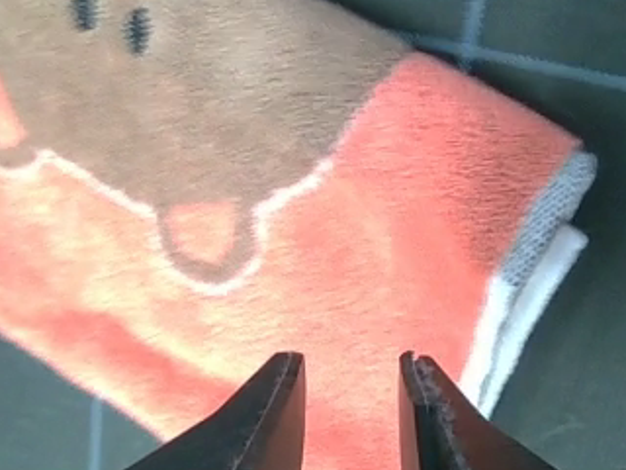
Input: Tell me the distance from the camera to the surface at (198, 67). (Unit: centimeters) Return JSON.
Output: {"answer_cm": 19.6}
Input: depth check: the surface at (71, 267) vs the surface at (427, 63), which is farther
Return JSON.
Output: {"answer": "surface at (71, 267)"}
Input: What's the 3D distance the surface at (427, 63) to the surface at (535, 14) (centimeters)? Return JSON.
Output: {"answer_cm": 2.9}
